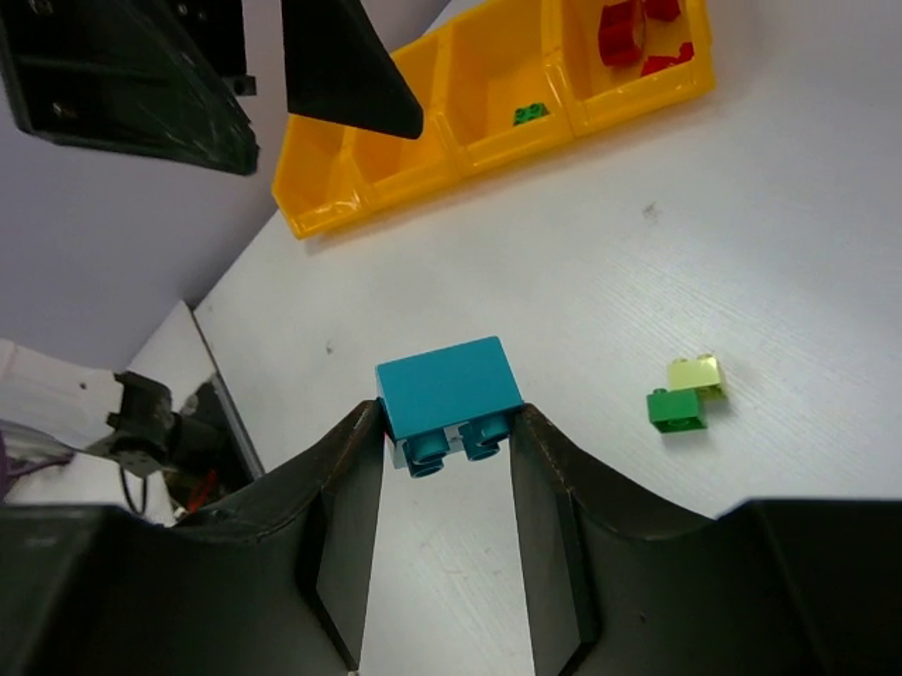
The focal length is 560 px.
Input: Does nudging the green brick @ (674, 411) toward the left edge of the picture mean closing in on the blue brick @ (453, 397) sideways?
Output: yes
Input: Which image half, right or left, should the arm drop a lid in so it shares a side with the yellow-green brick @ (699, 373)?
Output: right
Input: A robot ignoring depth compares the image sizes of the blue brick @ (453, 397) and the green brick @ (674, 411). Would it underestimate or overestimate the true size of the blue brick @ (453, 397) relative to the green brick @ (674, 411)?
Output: overestimate
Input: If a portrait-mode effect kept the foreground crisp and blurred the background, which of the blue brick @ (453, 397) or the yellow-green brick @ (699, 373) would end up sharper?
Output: the blue brick
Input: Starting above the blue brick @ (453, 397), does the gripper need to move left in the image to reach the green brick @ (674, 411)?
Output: no
